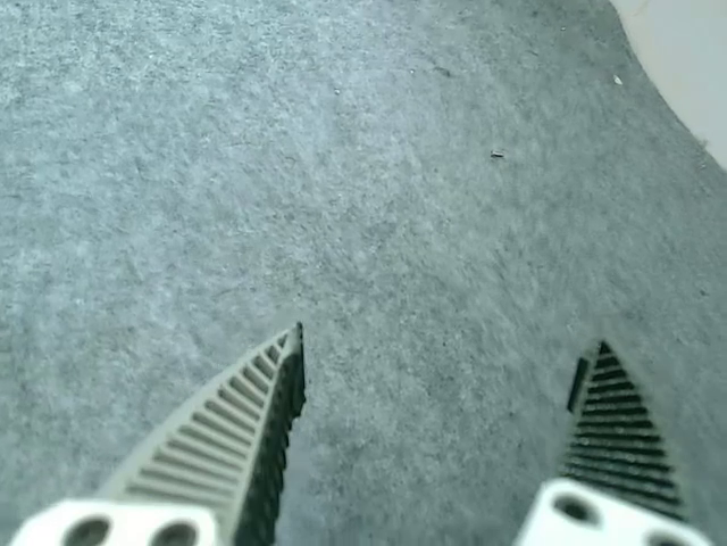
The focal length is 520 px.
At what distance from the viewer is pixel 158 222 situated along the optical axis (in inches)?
8.85

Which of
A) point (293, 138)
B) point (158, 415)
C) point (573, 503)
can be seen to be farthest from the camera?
point (293, 138)

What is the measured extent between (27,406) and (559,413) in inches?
8.81

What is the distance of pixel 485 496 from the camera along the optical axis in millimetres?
220

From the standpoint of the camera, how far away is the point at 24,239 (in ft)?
0.671

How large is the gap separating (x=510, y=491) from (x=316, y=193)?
0.533 feet

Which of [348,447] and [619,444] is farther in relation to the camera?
[348,447]

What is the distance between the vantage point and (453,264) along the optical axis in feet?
0.864

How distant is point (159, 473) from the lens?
8.4cm

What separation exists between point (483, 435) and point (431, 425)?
26 millimetres

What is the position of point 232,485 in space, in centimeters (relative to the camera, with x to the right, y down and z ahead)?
(-2.0, 3.5, 8.3)

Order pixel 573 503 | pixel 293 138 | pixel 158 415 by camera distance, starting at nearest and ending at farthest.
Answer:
pixel 573 503 < pixel 158 415 < pixel 293 138

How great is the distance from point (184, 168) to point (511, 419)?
0.624 feet

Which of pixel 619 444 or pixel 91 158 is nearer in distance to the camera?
pixel 619 444

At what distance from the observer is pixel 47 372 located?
0.189 metres

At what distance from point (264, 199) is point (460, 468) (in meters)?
0.150

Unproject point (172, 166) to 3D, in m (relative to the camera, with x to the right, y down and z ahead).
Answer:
(-0.084, -0.047, 0.238)

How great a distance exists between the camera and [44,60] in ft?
0.790

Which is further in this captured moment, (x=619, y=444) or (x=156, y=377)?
(x=156, y=377)

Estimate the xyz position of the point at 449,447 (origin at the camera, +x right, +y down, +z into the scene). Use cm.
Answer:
(4.1, 7.7, 22.3)

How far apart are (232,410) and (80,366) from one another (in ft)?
0.406

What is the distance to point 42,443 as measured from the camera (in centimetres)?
18.0

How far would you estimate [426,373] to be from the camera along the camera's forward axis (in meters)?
0.234
